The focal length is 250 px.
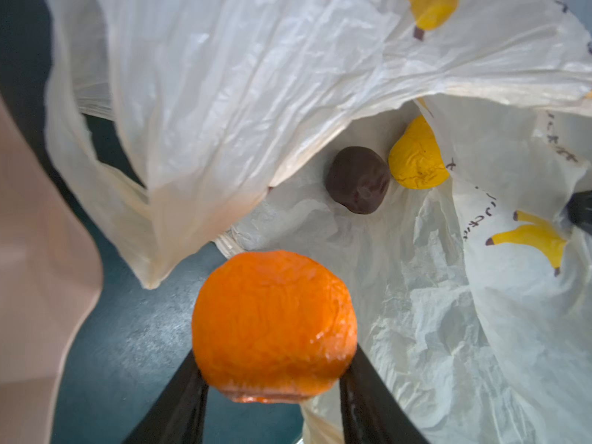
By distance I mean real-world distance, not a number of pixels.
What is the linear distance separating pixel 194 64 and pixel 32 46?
0.140 m

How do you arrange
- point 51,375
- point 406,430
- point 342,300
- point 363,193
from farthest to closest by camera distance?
point 363,193 > point 51,375 > point 342,300 > point 406,430

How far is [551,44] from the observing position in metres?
0.091

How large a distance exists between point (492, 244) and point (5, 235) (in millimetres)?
282

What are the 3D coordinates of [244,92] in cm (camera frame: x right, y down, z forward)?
(-1.8, -4.2, 8.3)

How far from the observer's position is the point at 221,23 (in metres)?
0.074

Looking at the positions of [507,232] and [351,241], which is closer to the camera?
[507,232]

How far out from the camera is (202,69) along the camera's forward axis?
0.251ft

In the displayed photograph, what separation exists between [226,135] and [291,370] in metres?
0.076

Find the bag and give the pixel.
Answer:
(418,307)

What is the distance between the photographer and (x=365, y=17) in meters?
0.085

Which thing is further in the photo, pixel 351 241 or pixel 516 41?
pixel 351 241

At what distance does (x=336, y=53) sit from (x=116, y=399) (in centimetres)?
24.9

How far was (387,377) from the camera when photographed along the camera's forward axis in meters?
0.232

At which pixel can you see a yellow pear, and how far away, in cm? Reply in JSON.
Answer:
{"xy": [418, 161], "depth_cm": 28.2}

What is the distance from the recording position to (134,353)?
179 mm

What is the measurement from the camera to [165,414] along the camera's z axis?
0.062 m

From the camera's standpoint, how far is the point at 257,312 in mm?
79

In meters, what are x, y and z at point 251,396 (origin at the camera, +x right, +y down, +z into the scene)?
(-0.015, 0.052, 0.079)
